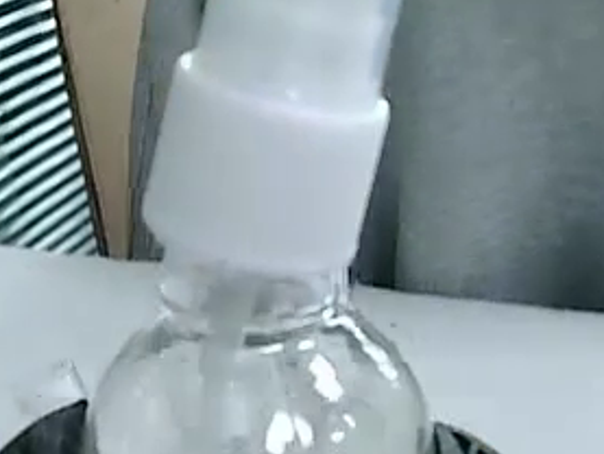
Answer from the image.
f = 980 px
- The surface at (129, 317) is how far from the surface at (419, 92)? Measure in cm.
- About 22.6 centimeters.
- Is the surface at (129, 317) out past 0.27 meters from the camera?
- Yes.
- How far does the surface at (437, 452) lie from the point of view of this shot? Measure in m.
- About 0.123 meters.
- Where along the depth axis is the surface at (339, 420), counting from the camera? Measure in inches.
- About 4.5 inches.
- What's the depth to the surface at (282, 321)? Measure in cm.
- About 11.0 centimeters.
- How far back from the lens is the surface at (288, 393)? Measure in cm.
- About 11.2 centimeters.
